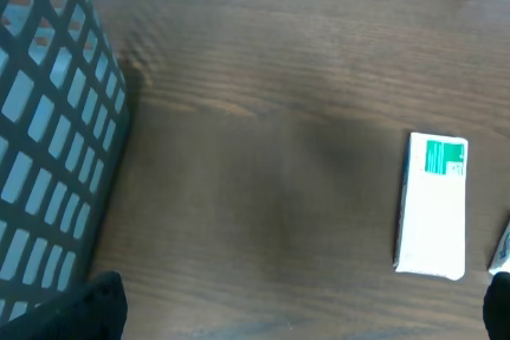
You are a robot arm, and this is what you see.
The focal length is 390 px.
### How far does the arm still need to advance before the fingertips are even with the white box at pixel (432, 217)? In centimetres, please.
19.3 cm forward.

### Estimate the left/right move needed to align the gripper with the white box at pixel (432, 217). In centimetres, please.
My estimate is 10.6 cm right.

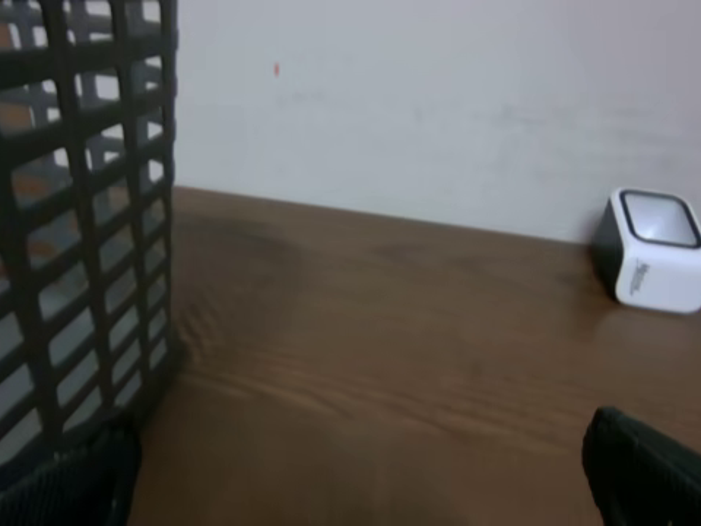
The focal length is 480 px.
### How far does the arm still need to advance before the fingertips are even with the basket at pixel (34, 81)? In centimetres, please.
8.4 cm forward.

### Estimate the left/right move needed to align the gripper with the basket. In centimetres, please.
My estimate is 10.0 cm left.

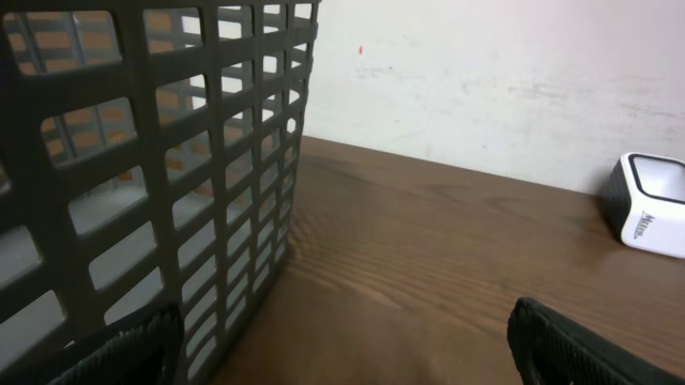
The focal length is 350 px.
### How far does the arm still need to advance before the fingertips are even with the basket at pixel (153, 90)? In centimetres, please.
4.2 cm forward.

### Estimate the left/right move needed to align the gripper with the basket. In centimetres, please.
My estimate is 6.0 cm left.

